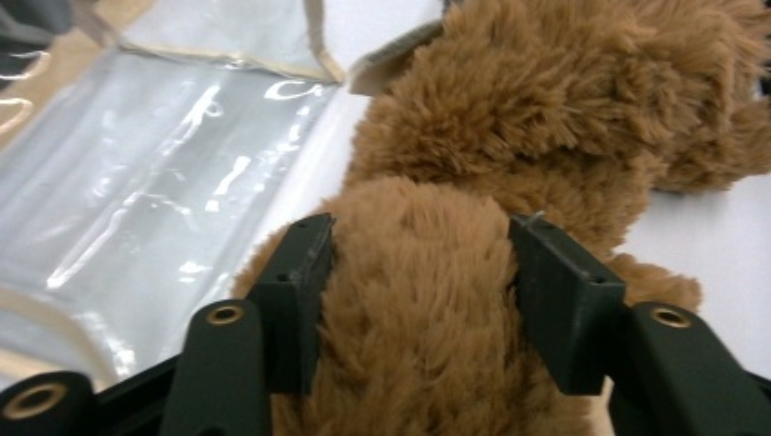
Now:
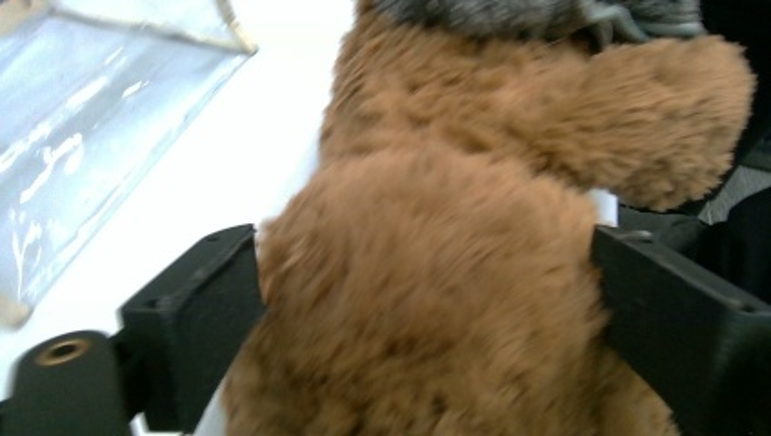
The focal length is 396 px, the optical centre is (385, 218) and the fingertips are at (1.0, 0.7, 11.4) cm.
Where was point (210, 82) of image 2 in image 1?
[300, 119]
